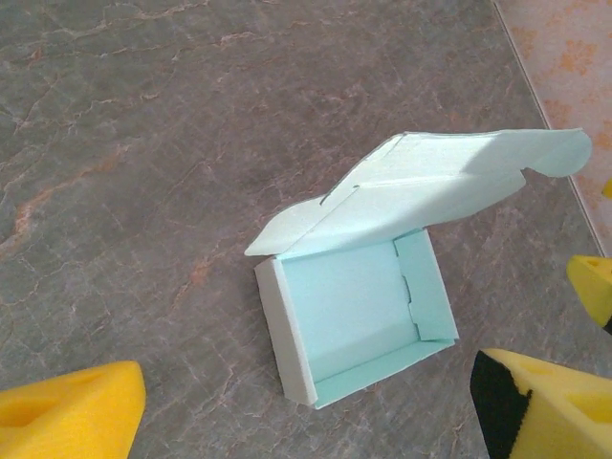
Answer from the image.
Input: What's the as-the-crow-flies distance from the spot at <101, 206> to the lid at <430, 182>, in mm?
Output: 213 millimeters
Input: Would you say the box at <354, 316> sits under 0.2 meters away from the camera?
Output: No
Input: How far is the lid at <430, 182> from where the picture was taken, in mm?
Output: 203 millimeters
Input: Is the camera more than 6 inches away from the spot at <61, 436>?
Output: No
